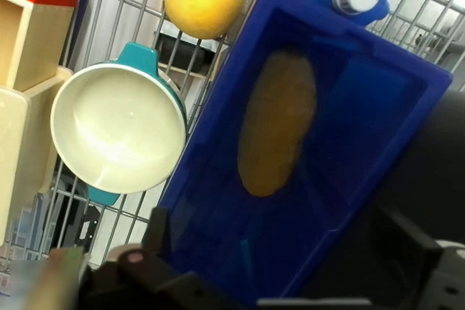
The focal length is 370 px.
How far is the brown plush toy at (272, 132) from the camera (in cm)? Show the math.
Actual size ~ 13.2 cm
Endpoints: (251, 194), (300, 54)
Size in the image = sqrt((300 - 251)**2 + (194 - 54)**2) = 148 px
Distance from the camera = focal length * actual size / size in the image = 370 * 13.2 / 148 = 33.0 cm
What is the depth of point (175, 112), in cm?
36.1
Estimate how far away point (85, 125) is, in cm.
40.0
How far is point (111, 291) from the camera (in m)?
0.111
